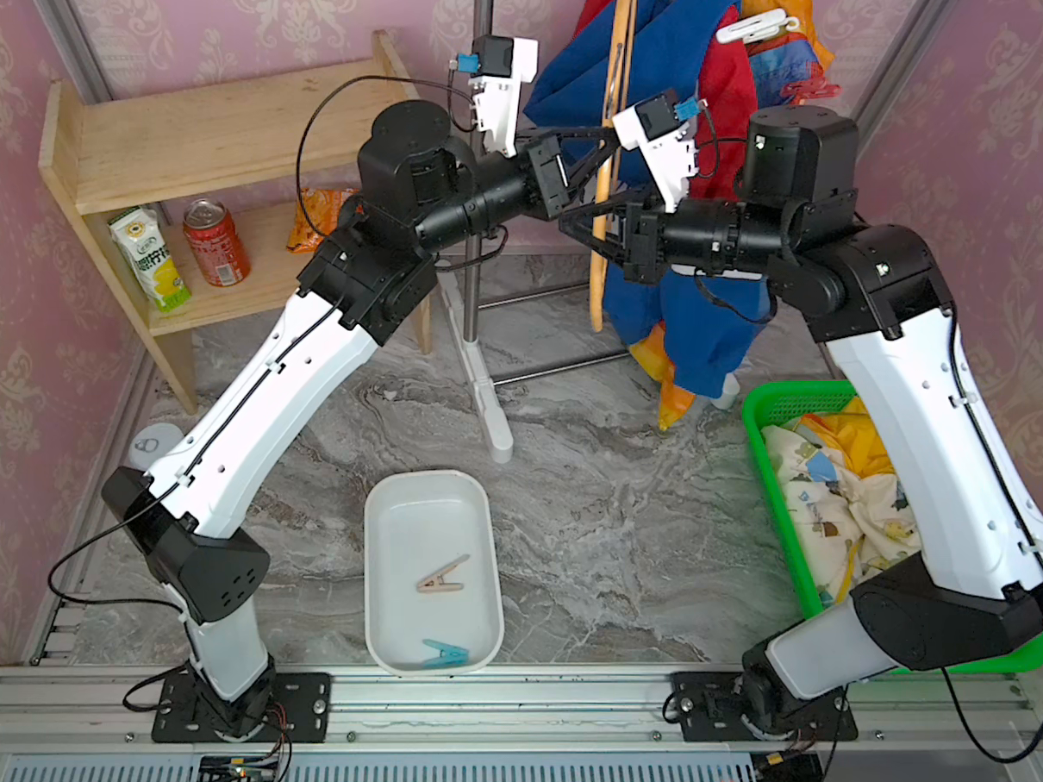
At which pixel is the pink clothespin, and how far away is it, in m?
(434, 582), 0.836 m
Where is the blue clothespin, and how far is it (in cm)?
(446, 656), 78.7 cm
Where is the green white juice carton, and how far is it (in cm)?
(140, 232), 77.2 cm
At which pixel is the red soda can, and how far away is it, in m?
(215, 239), 0.819 m
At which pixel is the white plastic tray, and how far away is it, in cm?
(434, 569), 85.2 cm
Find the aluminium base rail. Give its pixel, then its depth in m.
(477, 738), 0.749 m
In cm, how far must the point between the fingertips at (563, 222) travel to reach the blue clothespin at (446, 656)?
55.2
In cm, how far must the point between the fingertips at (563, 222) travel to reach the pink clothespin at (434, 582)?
51.3
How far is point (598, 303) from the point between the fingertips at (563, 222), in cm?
9.0
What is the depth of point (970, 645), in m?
0.41
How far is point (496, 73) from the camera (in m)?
0.50
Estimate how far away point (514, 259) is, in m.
1.23
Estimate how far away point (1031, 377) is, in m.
0.76
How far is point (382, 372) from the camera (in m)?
1.06
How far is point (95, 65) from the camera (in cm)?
95.0
